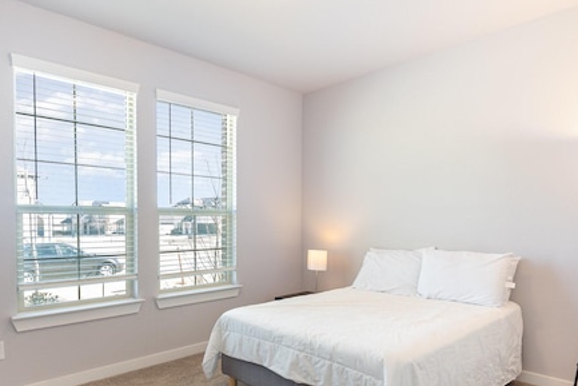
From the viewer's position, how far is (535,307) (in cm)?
311

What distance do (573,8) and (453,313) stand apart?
2.27m

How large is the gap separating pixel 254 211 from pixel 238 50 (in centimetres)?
155

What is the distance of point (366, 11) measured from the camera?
294 cm

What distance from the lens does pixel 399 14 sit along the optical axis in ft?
9.89

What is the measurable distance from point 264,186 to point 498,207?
2109 mm

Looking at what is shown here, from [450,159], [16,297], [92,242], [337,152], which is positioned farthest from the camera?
[337,152]

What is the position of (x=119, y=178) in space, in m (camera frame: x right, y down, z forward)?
(-1.38, -0.12, 3.05)

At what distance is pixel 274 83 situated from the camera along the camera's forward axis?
433cm

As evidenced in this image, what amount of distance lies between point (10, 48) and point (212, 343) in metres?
2.41

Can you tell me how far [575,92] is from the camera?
10.0ft

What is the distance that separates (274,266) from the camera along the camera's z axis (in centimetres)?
427

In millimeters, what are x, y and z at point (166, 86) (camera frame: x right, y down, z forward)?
(-1071, -913, 3364)

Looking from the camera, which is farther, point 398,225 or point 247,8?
point 398,225

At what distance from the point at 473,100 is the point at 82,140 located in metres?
3.15

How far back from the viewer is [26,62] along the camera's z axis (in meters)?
2.55

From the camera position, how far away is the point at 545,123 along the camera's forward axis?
3168mm

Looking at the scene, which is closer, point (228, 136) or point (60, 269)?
point (60, 269)

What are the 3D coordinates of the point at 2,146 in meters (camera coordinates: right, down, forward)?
(-1.90, -0.31, 2.42)

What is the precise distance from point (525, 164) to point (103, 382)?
3.58 m

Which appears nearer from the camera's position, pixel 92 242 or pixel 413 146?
pixel 92 242

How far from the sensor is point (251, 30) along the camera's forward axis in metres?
3.12

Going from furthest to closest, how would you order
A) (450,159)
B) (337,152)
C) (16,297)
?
(337,152) > (450,159) > (16,297)
